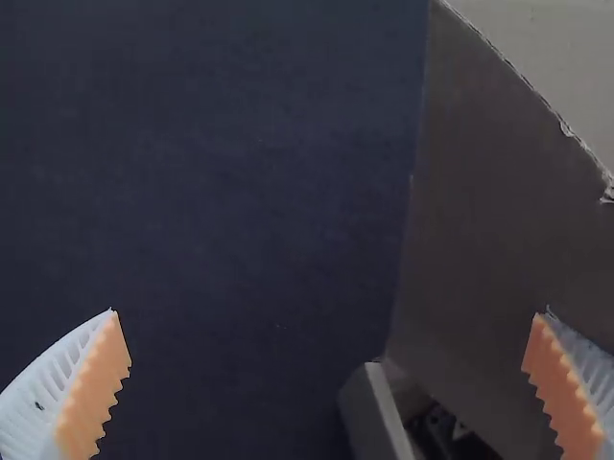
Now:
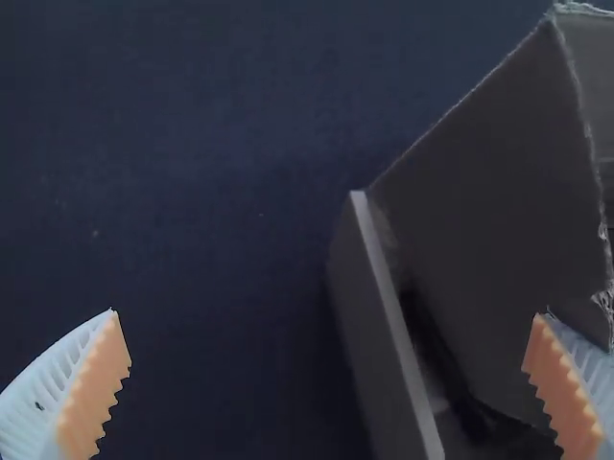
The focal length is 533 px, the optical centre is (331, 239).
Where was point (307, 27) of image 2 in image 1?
[332, 113]
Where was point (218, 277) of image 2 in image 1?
[240, 400]
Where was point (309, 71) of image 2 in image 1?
[334, 168]
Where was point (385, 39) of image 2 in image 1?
[414, 129]
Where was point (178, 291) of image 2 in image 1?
[199, 412]
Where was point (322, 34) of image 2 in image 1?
[349, 122]
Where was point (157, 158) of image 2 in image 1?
[174, 265]
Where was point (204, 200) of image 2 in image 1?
[225, 316]
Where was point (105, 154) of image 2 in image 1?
[117, 256]
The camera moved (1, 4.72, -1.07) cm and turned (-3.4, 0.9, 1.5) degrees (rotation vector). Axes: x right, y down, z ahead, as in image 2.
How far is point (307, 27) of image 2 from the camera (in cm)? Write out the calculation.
In image 1: (332, 113)
Lens distortion: too large to triangulate
Estimated depth ≈ 35.0 cm
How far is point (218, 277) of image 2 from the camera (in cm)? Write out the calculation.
In image 1: (240, 400)
Lens distortion: too large to triangulate
Estimated depth ≈ 26.6 cm
